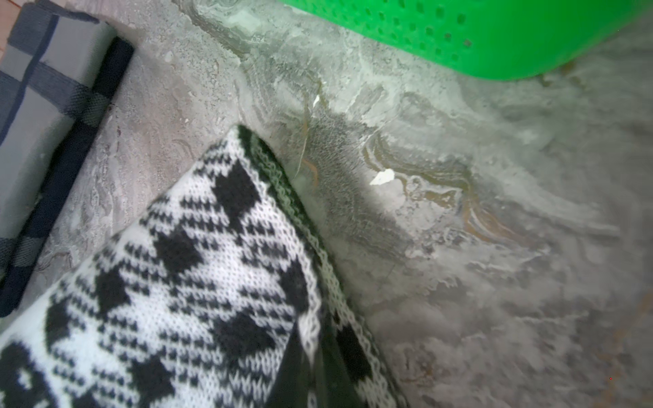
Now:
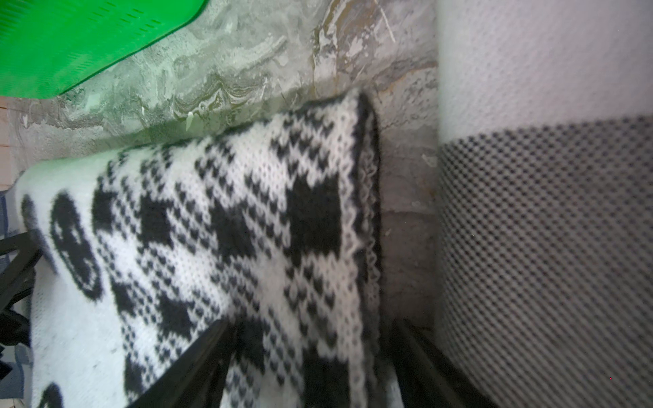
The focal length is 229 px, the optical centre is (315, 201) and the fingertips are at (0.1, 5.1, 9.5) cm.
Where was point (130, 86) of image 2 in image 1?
[314, 56]
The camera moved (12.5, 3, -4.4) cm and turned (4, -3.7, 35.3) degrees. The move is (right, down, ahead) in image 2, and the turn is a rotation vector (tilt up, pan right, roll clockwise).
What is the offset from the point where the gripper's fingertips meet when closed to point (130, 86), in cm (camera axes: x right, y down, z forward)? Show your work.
Same point in image 1: (314, 56)
Lens distortion: small
Corrected for the turn = (314, 56) rotated by (-4, 3.7, -35.3) degrees = (253, 99)
Disparity in x = 253 − 130 = 123 px
Pixels from centre = 253 − 315 = -62 px
Depth = (focal length × move right − pixels from centre × move ahead) ÷ disparity = (229 × 12.5 − (-62) × (-4.4)) ÷ 123 = (2862.5 − 272.8) ÷ 123 = 2589.7 ÷ 123 = 21.1 cm
Right of the camera ≈ -17.1 cm
Down from the camera ≈ -9.9 cm
From the fingertips = (right, down, depth) − fingertips = (-17.1, -9.9, 21.1) − (0.1, 5.1, 9.5) = (-17.2, -15.0, 11.6) cm
Between the fingers? no
